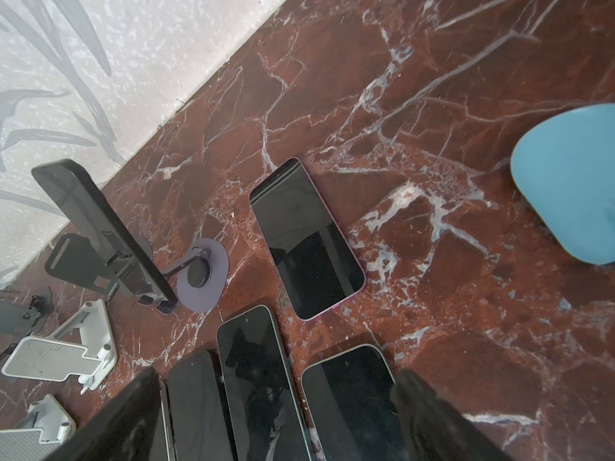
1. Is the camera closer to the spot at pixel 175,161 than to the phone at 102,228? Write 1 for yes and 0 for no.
0
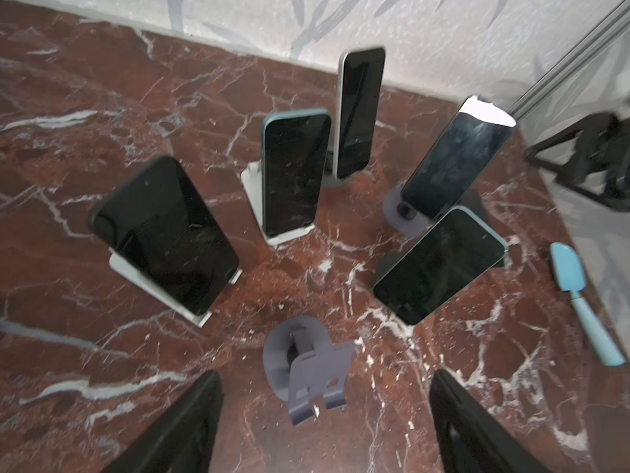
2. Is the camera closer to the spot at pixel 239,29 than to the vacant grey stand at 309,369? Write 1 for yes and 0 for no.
0
